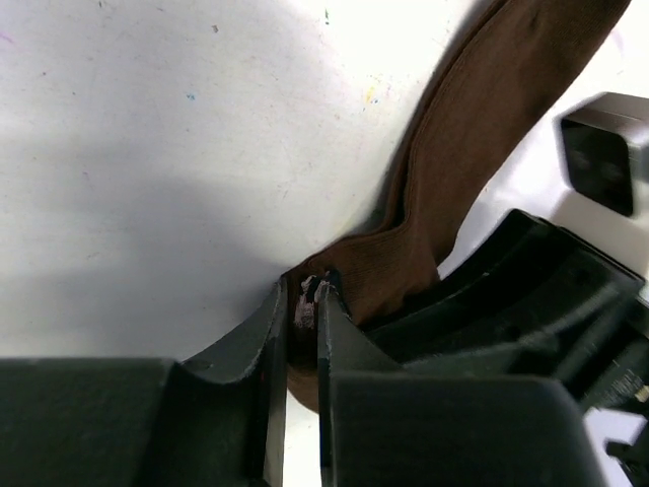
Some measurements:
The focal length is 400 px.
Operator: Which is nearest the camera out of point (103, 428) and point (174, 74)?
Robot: point (103, 428)
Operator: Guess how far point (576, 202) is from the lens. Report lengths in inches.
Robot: 7.5 in
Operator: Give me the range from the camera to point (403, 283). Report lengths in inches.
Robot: 7.2 in
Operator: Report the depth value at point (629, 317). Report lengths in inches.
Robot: 5.9 in
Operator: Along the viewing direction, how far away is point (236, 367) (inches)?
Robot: 2.9 in
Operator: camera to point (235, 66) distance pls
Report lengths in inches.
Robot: 4.1 in
